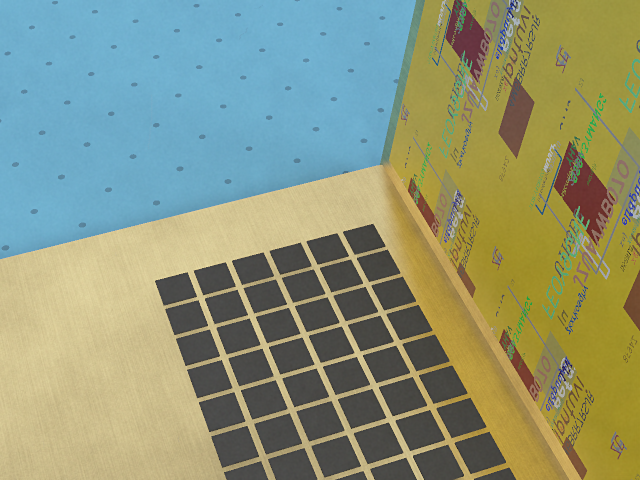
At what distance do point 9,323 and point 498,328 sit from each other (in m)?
0.222

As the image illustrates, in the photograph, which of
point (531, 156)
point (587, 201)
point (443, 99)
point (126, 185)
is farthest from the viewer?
point (126, 185)

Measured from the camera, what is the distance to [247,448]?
50.7 cm

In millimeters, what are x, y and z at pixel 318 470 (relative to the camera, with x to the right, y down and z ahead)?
(-1, 95, 500)

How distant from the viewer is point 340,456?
0.504 meters

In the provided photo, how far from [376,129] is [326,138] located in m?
0.029

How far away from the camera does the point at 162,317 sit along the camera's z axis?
1.835ft

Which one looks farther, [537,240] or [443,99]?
[443,99]

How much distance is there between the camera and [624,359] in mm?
446

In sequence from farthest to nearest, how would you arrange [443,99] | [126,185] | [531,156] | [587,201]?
[126,185], [443,99], [531,156], [587,201]

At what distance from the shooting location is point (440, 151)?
0.565m

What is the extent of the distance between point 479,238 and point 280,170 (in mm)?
146

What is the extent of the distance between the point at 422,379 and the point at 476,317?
4.4 centimetres

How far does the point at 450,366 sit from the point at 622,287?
11.6 centimetres

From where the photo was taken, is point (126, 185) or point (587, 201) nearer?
point (587, 201)

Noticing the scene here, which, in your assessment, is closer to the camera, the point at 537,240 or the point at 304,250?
the point at 537,240

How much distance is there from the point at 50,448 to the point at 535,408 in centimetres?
20.5

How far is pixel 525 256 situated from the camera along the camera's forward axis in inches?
19.85

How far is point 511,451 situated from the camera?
19.93 inches

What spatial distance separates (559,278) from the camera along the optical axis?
48.1 cm

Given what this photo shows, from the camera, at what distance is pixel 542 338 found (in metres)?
0.500

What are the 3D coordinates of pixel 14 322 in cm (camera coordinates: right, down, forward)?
(-14.0, 3.8, 55.8)

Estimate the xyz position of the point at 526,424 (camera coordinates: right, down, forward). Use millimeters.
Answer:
(88, 78, 516)
